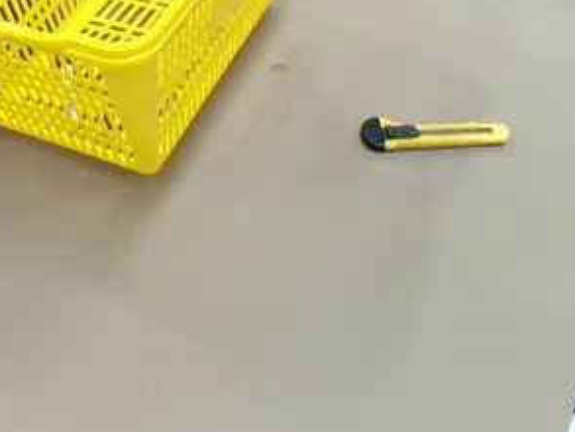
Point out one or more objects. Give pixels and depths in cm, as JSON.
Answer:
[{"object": "table", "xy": [454, 311], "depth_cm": 56.7}]

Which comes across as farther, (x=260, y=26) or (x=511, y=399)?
(x=260, y=26)

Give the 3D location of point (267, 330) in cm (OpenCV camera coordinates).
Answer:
(-1.6, 9.0, 55.3)

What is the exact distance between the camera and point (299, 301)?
0.568 metres

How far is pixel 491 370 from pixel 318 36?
1.301 feet

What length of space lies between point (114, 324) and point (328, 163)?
241 millimetres

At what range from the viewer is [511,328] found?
21.99 inches

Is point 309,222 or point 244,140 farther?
point 244,140

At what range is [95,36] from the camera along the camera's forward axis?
0.732 metres

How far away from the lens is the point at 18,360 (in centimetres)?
53.2

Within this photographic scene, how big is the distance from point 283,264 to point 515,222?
0.701 feet

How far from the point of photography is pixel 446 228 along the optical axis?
24.06 inches

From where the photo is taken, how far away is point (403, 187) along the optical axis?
635 mm

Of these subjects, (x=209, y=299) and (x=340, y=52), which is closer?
(x=209, y=299)

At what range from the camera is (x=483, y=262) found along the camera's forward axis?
594 millimetres

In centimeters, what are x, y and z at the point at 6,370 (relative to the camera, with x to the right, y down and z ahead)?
(-22.4, 11.9, 52.6)

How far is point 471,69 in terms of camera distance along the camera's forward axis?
72.5cm

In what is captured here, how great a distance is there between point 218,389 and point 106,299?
12.2 cm
